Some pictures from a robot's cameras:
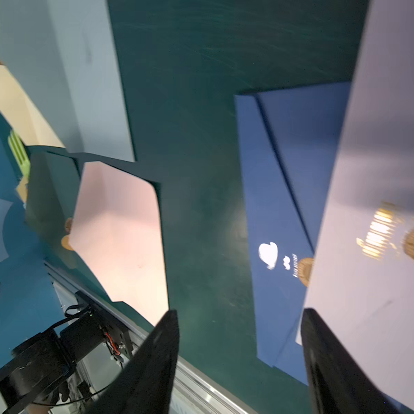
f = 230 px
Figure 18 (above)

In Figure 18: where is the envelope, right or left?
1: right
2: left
1
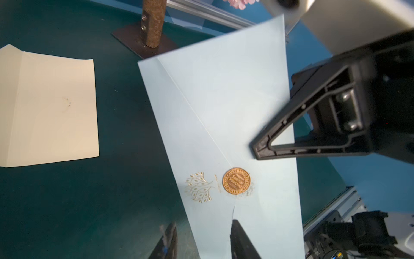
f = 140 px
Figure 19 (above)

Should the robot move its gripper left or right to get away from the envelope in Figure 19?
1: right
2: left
1
